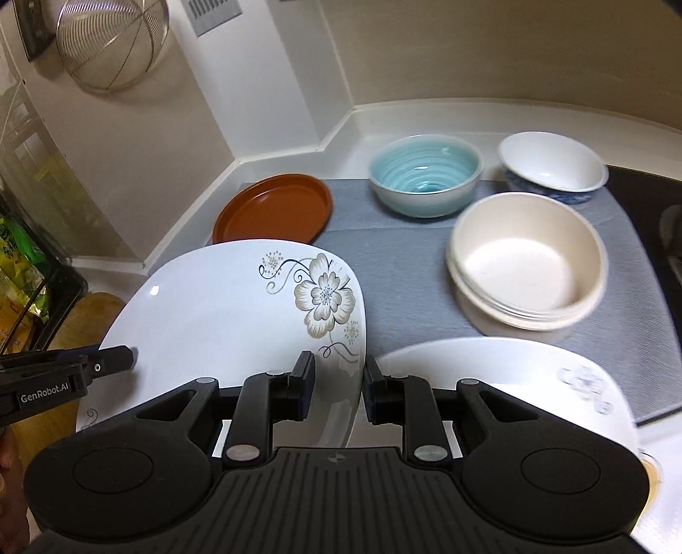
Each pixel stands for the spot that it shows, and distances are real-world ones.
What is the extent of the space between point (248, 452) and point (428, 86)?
0.503 meters

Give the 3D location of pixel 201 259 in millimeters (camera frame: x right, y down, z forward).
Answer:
(-94, -18, 199)

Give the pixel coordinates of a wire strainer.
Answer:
(111,38)

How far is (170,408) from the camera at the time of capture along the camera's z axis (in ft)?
0.238

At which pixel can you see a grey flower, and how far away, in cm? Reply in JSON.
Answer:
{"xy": [325, 296], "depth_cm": 16.7}

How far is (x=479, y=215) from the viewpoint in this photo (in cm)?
23.1

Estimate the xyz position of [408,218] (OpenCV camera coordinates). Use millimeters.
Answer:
(69, -69, 317)

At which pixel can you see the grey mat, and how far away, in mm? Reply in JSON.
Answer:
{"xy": [405, 298], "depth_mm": 258}

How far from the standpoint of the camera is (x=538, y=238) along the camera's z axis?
0.236m

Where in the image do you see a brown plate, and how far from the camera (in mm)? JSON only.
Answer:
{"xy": [277, 209], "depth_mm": 378}

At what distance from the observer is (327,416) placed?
0.424 feet

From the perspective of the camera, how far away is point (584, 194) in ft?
0.683

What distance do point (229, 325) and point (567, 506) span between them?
0.184 m

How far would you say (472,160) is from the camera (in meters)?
0.294

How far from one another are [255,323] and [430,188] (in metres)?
0.253

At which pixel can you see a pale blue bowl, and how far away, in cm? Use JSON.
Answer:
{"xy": [426, 174], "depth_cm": 33.7}

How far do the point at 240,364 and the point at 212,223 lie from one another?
0.287 metres

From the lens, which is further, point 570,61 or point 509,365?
point 570,61

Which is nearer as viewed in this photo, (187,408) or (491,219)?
(187,408)

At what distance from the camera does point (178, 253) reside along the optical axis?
35.5 centimetres

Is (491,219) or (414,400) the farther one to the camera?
(491,219)

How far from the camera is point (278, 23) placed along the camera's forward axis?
268mm
